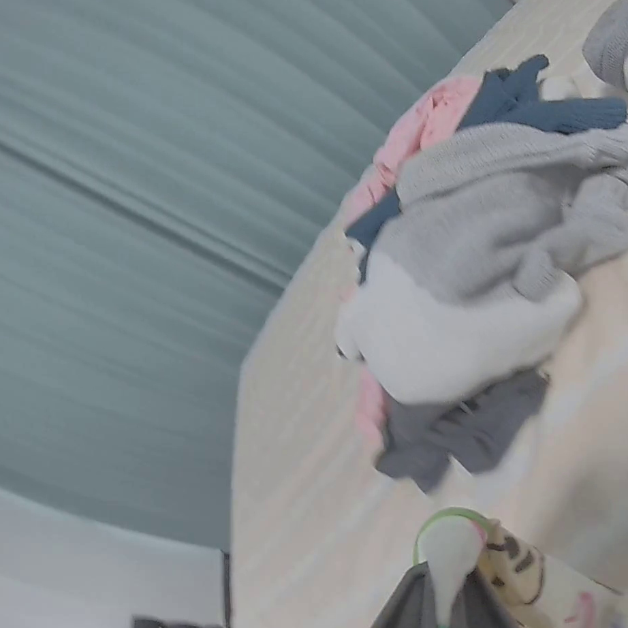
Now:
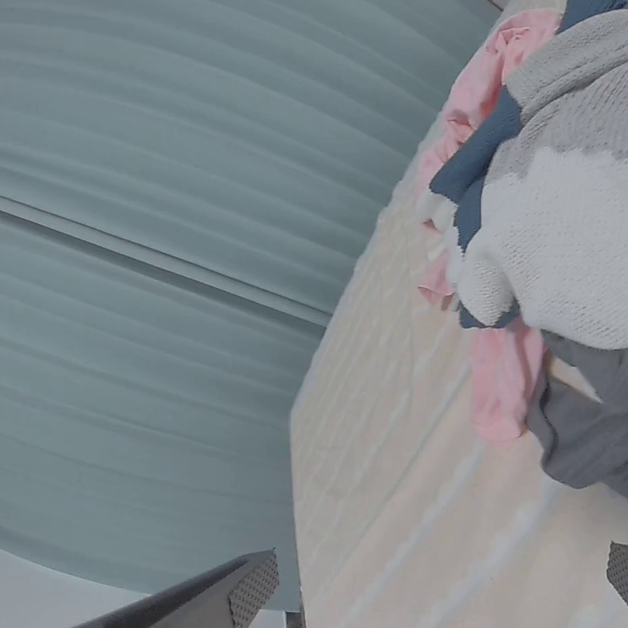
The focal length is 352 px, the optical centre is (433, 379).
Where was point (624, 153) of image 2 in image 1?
[421, 281]
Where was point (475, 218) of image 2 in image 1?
[367, 270]
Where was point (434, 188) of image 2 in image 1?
[349, 233]
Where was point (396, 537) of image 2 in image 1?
[300, 491]
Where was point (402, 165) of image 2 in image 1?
[382, 143]
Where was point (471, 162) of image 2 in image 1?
[374, 222]
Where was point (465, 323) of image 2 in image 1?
[340, 353]
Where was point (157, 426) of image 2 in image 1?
[118, 362]
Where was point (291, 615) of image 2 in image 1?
[226, 555]
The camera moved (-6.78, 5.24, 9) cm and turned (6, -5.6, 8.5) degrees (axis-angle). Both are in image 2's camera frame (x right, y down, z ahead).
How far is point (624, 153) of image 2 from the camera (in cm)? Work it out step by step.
Match in image 1: (421, 281)
Lens distortion: too large to triangulate
Estimated depth ≈ 11.2 cm
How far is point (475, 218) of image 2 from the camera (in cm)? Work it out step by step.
Match in image 1: (367, 270)
Lens distortion: too large to triangulate
Estimated depth ≈ 22.7 cm
